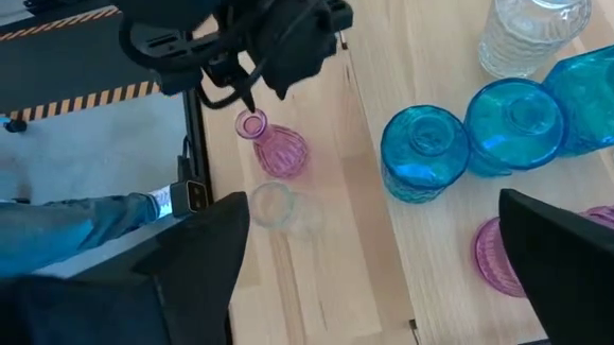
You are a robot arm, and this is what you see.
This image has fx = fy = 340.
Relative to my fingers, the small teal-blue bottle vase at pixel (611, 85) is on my right.
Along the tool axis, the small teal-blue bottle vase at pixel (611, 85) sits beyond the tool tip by 4.9 inches.
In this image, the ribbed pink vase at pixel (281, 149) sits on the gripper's left.
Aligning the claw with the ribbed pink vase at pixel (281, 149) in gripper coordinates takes 3.2 inches left and 3.6 inches down.
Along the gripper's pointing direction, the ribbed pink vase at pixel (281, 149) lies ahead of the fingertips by 11.9 inches.
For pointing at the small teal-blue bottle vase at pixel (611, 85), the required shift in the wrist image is up.
